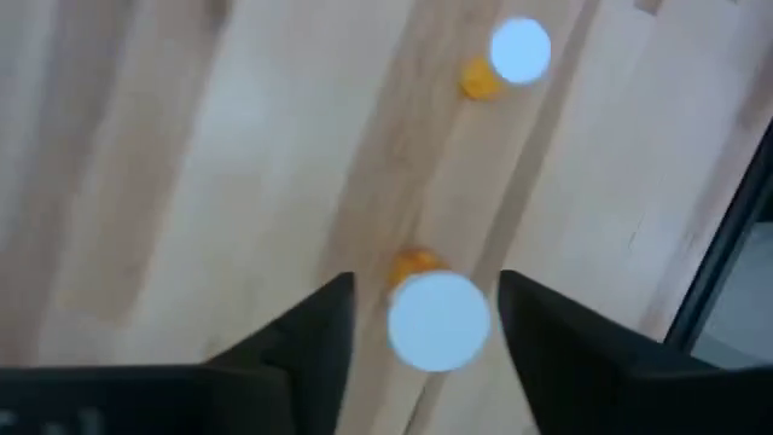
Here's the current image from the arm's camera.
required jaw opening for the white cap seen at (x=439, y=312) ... 1.8 inches.
